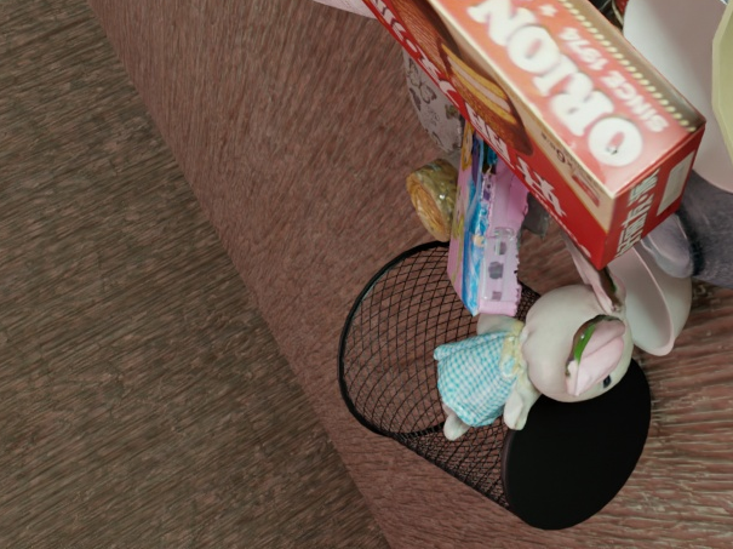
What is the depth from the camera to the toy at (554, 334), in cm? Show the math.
Edges: (443, 432), (619, 293)
True span across the view: about 14.9 cm
Apparent span = sqrt((619 - 443)^2 + (432 - 293)^2) = 224 px
Focal length: about 1110 px
Depth = focal length * true span / apparent span = 1110 * 14.9 / 224 = 73.8 cm
